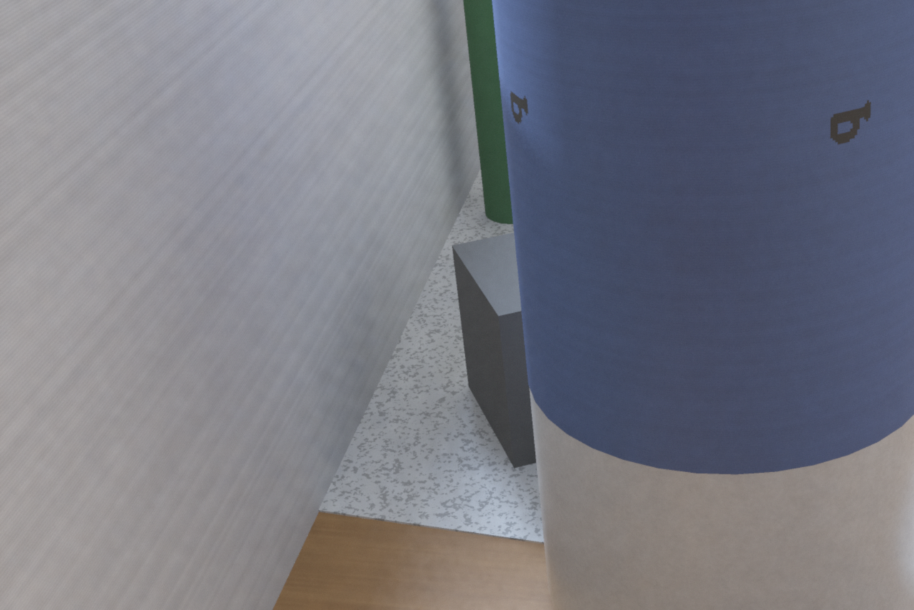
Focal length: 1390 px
How far into the scene is the point at (658, 571), counting from the camera? Round it. Say it as you would aloud. -> twenty centimetres
How far does the point at (540, 574) sit from the point at (658, 571)? Round it. Say it as you would aloud. -> four centimetres
Can you tell how far the point at (890, 566) is from the camera? Round it. Say it as you would aloud. -> twenty centimetres
please estimate depth for the point at (560, 358)
Round it. Say it as you would aloud. -> nineteen centimetres
What's the z-distance of the point at (540, 574) from the camera? Round it. Say it as you would aloud. -> twenty-four centimetres
